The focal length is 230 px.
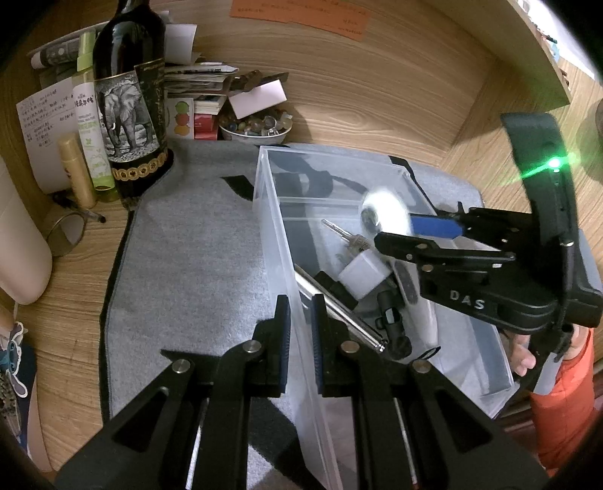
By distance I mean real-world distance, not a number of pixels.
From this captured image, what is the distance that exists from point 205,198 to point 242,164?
0.071 meters

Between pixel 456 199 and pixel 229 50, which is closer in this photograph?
pixel 229 50

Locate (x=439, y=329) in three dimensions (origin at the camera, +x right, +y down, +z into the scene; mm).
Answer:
(145, 91, 203)

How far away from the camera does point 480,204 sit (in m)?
0.383

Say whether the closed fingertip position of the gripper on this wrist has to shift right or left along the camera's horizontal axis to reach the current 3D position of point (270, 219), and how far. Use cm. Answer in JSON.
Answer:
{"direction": "left", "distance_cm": 2.1}

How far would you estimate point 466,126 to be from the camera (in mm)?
394

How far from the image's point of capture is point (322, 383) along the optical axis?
65 millimetres

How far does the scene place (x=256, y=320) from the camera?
17.3cm

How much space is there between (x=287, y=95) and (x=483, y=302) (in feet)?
1.252

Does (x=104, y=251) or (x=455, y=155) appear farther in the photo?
(x=455, y=155)

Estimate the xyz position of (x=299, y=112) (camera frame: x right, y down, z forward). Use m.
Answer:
(-0.004, -0.227, 0.355)

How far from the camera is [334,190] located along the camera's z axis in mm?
242

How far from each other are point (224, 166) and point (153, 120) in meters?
0.116

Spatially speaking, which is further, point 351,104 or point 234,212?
point 351,104

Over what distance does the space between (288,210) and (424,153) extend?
0.421m

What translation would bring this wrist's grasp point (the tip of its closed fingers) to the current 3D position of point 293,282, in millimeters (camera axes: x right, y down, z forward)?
(-4, -15, -15)

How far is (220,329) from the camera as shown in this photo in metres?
0.160

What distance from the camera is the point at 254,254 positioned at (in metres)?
0.210

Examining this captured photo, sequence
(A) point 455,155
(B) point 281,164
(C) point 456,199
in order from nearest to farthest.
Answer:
(B) point 281,164 → (C) point 456,199 → (A) point 455,155

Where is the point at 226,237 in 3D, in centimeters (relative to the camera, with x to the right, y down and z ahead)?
(-7.2, -0.6, 21.3)

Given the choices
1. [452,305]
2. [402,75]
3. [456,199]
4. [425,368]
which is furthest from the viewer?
[456,199]

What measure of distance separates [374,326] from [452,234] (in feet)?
0.346

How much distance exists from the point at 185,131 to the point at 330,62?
0.251m

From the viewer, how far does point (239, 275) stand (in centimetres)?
19.3

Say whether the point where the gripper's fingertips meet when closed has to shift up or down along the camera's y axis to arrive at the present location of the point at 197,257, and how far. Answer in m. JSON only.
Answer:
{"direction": "up", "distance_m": 0.023}

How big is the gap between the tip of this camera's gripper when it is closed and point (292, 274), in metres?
0.024

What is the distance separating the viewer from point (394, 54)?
279mm
